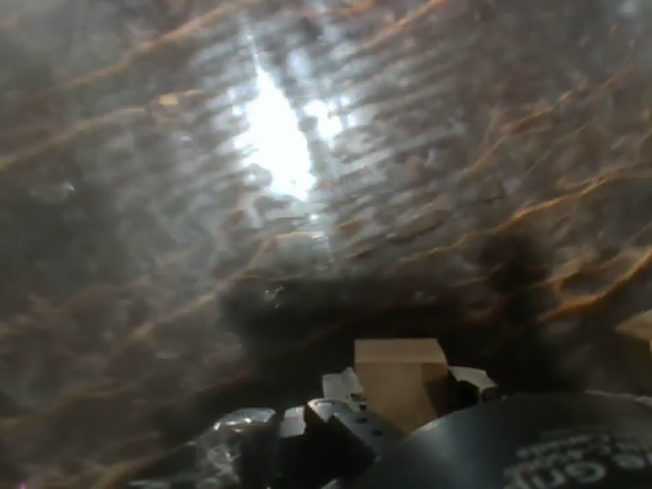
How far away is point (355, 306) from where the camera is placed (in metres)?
0.28

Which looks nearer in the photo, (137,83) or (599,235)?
(137,83)

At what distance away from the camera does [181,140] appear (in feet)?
0.88

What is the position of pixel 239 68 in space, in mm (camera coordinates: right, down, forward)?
(-38, -77, 269)

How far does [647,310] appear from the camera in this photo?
0.29 m

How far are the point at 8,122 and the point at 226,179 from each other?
0.316 ft

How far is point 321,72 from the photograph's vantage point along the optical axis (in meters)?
0.27

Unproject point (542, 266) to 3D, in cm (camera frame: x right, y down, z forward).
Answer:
(9.8, 1.0, 28.5)

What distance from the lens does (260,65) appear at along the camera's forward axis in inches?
10.61

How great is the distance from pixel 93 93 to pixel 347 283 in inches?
5.48

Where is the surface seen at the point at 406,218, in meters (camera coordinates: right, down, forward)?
(0.036, -0.012, 0.278)

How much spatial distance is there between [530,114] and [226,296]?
0.520 feet

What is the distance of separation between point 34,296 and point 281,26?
6.33 inches

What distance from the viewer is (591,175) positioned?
285 millimetres

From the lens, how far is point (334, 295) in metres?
0.28

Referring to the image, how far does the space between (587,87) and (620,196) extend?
0.05 meters

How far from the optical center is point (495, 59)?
0.914ft

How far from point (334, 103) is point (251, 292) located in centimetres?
9.2

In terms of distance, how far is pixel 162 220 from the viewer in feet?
0.88
